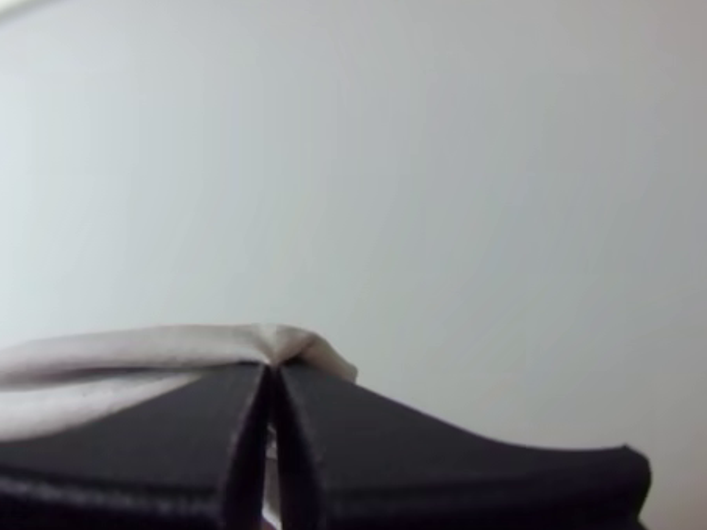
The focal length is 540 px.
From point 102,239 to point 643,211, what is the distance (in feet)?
1.969

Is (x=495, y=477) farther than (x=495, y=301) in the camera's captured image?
No

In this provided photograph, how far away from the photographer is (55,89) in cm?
59.8

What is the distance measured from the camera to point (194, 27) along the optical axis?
590 millimetres

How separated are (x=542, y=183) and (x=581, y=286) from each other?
4.41 inches

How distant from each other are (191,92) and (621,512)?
614mm

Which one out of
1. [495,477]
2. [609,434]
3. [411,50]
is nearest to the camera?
[495,477]

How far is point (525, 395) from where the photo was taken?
502mm

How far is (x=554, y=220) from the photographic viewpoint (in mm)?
522

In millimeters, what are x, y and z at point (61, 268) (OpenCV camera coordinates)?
(-337, 8, 559)

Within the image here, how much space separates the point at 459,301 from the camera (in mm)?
519

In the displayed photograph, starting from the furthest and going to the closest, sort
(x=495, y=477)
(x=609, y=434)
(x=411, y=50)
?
(x=411, y=50)
(x=609, y=434)
(x=495, y=477)

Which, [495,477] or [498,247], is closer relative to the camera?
[495,477]

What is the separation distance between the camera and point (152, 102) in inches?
22.79

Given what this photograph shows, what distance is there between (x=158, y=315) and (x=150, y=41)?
13.52 inches

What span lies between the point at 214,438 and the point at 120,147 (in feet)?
1.961

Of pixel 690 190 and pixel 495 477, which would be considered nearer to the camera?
pixel 495 477

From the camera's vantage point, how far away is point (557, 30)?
552 millimetres

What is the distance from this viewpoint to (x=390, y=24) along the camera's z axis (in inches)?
22.32

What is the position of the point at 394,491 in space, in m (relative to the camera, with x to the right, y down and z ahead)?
(0.004, 0.018, 0.041)

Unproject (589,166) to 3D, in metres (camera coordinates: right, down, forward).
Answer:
(0.254, -0.100, 0.527)

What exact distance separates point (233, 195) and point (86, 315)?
0.217m

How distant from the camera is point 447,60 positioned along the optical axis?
55.6 cm
